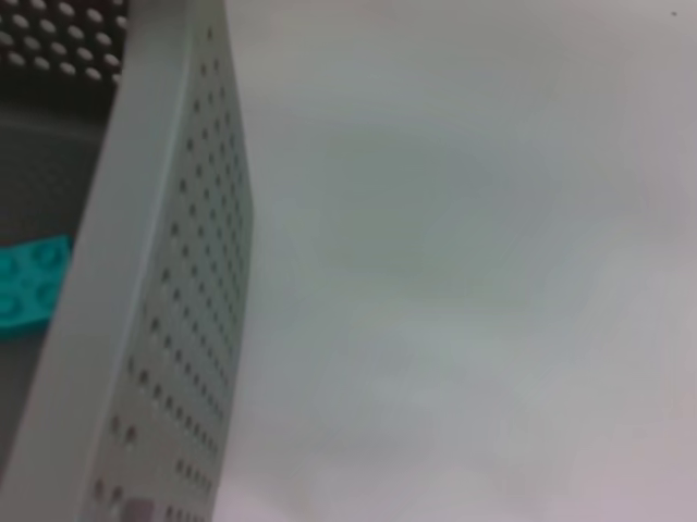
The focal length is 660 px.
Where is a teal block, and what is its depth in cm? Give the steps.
Position in the image: (27, 295)
Endpoints: (35, 240), (35, 330)
Apparent size = 330 - 240 = 90 px
Physical size ~ 3.2 cm
Distance = focal length * physical size / apparent size = 660 * 3.2 / 90 = 23.5 cm
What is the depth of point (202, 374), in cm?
16.4
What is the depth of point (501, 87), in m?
0.294
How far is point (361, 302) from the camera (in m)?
0.251
